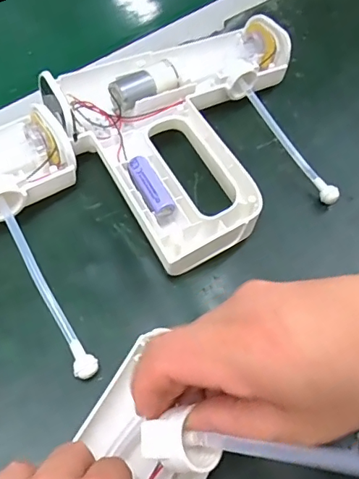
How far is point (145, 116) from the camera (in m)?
0.35
